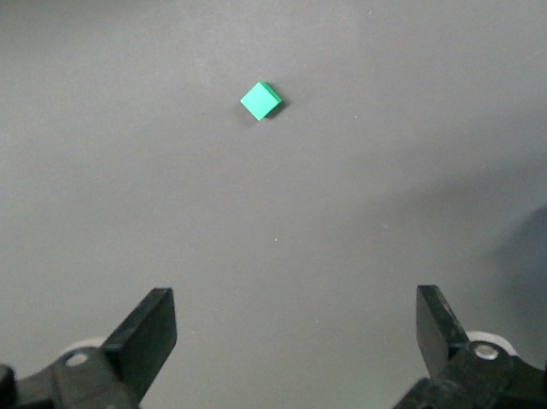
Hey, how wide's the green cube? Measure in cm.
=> approx. 4.1 centimeters
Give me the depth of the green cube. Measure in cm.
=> approx. 54.9 centimeters
